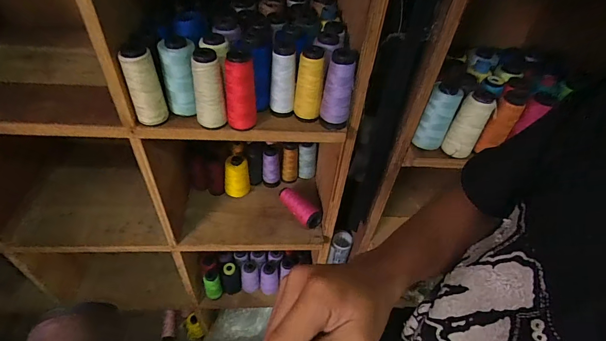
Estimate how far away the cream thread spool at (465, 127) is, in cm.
54.4
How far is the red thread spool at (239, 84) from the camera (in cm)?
48.1
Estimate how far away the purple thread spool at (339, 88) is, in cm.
50.0
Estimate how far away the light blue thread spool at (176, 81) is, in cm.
48.7
